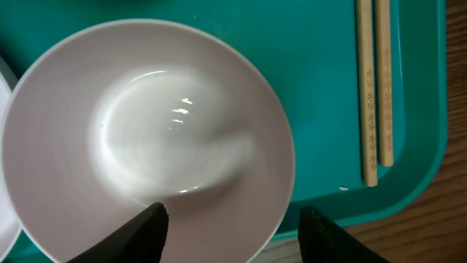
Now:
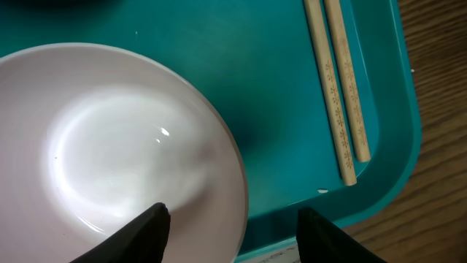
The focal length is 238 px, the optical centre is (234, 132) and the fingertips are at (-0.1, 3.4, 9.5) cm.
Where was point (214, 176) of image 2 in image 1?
[248, 159]
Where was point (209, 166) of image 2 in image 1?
[245, 147]
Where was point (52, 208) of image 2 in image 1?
[94, 173]
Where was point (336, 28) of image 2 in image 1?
[382, 39]
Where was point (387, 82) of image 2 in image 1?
[421, 95]
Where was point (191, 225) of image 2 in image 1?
[220, 204]
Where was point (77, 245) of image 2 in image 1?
[114, 213]
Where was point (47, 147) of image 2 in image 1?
[95, 116]
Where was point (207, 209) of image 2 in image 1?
[238, 190]
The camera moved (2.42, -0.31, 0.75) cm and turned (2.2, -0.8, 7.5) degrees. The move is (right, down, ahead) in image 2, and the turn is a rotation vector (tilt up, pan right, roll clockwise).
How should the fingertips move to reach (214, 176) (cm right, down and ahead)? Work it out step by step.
Match in image 1: (248, 159)
Lens distortion: small
Corrected for the turn = (248, 159) rotated by (-2.2, 0.8, -7.5) degrees = (255, 166)
Disparity in x = 255 - 214 = 41 px
Pixels from centre = 255 - 234 = 21 px
Depth = (focal length × move right - pixels from centre × move ahead) / disparity = (238 × 2.42 - 21 × 0.75) / 41 = (575.96 - 15.75) / 41 = 560.21 / 41 = 13.7 cm
Right of the camera = (x - centre x) × depth / focal length = (214 - 234) × 13.7 / 238 = -1.2 cm
Down from the camera = (y - centre y) × depth / focal length = (176 - 132) × 13.7 / 238 = 2.5 cm
Offset = (right, down, depth) - fingertips = (-1.2, 2.5, 13.7) - (-0.1, 3.4, 9.5) = (-1.1, -0.9, 4.2) cm
Would closing now pinch that exact spot? no
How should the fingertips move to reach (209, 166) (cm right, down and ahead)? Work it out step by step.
Match in image 1: (245, 147)
Lens distortion: small
Corrected for the turn = (245, 147) rotated by (-2.2, 0.8, -7.5) degrees = (251, 154)
Disparity in x = 251 - 209 = 42 px
Pixels from centre = 251 - 234 = 17 px
Depth = (focal length × move right - pixels from centre × move ahead) / disparity = (238 × 2.42 - 17 × 0.75) / 42 = (575.96 - 12.75) / 42 = 563.21 / 42 = 13.4 cm
Right of the camera = (x - centre x) × depth / focal length = (209 - 234) × 13.4 / 238 = -1.4 cm
Down from the camera = (y - centre y) × depth / focal length = (166 - 132) × 13.4 / 238 = 1.9 cm
Offset = (right, down, depth) - fingertips = (-1.4, 1.9, 13.4) - (-0.1, 3.4, 9.5) = (-1.3, -1.5, 3.9) cm
Would closing now pinch that exact spot? no
